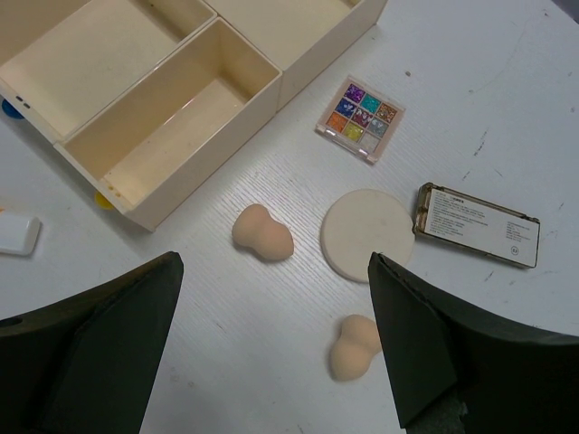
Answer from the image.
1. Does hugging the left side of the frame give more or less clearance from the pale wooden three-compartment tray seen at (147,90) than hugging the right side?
less
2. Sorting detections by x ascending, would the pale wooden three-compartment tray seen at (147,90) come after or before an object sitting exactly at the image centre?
before
